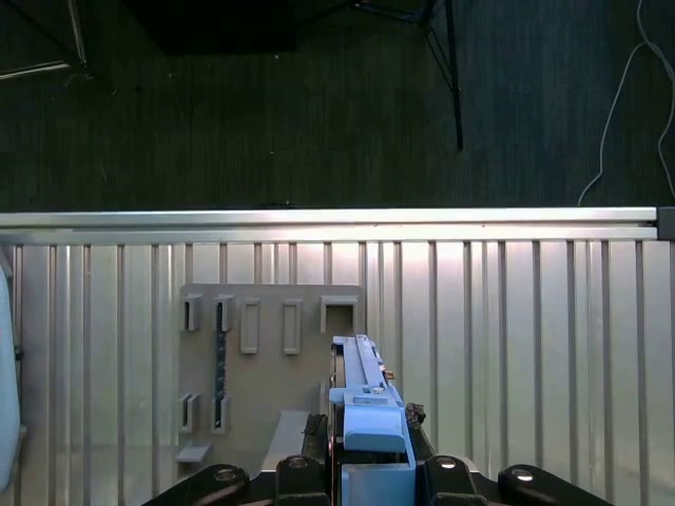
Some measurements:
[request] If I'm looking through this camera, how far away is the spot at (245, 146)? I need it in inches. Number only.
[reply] 50.8
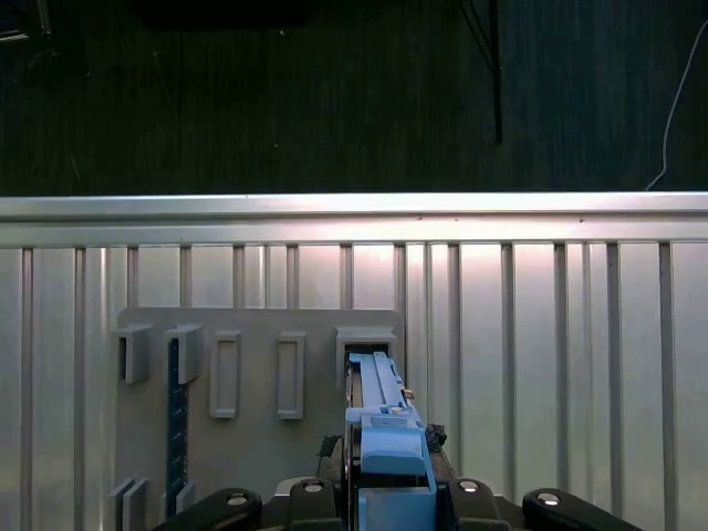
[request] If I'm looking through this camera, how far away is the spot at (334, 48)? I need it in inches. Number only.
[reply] 45.3
